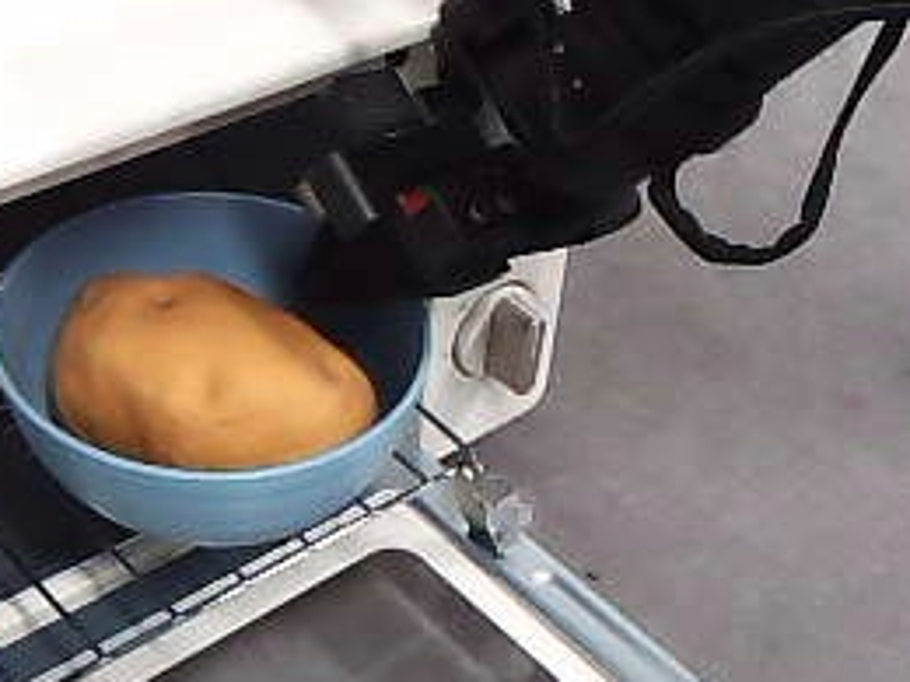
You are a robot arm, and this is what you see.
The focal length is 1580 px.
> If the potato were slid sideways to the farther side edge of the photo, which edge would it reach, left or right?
right
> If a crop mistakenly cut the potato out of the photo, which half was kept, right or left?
right
